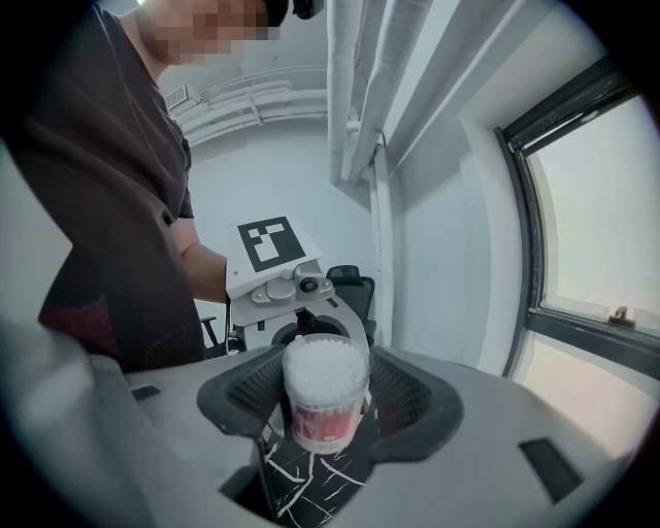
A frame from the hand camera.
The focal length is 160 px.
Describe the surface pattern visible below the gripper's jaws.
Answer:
Black with white marble-like veins
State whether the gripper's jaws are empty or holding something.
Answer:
Holding something
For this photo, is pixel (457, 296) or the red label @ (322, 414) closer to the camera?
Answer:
red label @ (322, 414)
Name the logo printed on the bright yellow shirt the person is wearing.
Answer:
The shirt is dark, not bright yellow
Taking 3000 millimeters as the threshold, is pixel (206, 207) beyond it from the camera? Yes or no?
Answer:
no
